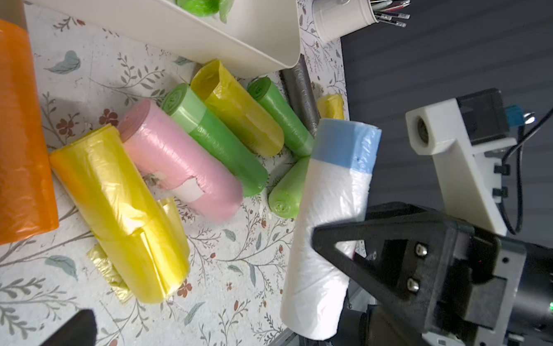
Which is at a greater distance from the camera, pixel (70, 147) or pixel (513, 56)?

pixel (513, 56)

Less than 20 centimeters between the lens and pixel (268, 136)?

no

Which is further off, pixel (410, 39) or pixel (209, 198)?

pixel (410, 39)

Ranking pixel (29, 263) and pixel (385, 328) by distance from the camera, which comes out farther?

pixel (29, 263)

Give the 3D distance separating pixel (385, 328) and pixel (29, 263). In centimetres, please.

21.0 centimeters

